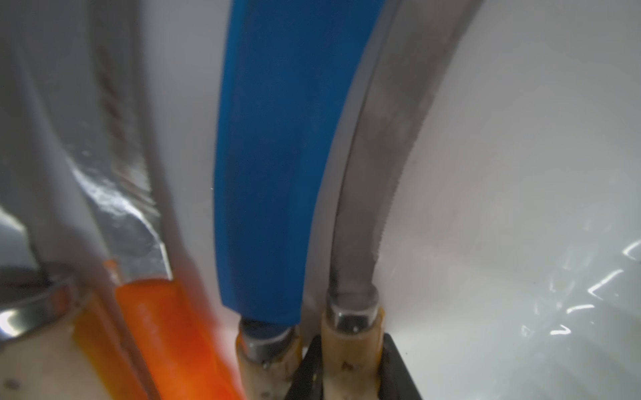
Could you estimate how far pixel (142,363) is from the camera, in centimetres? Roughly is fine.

8 cm

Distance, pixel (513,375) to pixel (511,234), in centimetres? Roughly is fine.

11 cm

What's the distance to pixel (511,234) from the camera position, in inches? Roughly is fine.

3 in

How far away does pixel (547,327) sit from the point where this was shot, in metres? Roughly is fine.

0.12 m

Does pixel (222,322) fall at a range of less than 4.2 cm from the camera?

No

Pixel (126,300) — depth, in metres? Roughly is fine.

0.06 m

